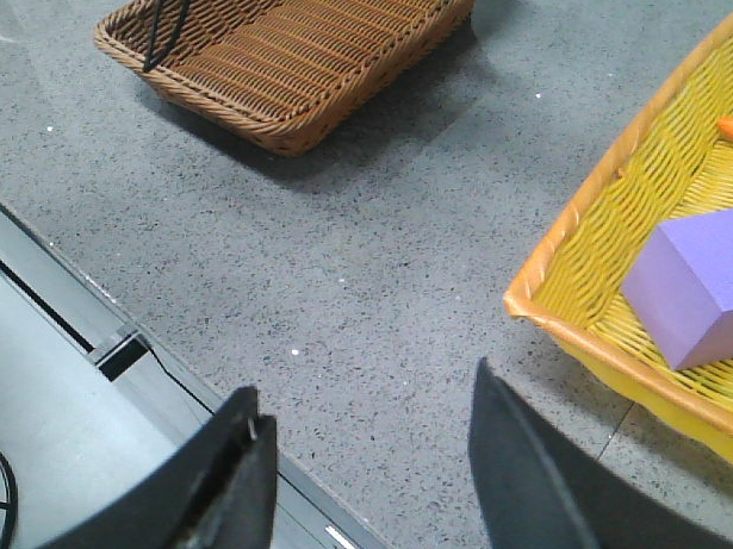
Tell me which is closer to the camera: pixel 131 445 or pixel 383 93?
pixel 383 93

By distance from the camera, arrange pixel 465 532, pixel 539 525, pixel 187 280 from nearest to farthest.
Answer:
pixel 539 525
pixel 465 532
pixel 187 280

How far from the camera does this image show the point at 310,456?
0.333 m

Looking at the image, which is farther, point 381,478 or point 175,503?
point 381,478

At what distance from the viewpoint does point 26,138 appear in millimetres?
522

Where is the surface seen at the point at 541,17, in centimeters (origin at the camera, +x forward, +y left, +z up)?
(59.6, -17.7, 26.0)

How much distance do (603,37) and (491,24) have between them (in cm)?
10.7

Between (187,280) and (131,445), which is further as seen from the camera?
(131,445)

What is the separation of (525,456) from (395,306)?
308mm

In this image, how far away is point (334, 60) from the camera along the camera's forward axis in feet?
1.794

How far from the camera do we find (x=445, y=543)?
302mm

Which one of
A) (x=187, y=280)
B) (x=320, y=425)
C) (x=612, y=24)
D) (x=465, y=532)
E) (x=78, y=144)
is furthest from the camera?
(x=612, y=24)

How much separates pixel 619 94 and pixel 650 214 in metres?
0.168

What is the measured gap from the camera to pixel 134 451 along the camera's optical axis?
1.252 meters

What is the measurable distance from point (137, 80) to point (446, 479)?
1.543 ft

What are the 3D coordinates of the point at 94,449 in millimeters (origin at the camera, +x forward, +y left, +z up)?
(1261, 580, -374)

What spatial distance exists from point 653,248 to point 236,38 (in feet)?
1.454

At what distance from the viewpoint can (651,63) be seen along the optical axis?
21.22 inches

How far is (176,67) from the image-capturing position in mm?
554

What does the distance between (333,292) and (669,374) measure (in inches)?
8.16

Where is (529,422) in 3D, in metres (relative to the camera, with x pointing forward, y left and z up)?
(0.093, -0.025, -0.023)

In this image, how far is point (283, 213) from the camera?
44.9 cm

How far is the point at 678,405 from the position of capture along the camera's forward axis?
0.853 ft
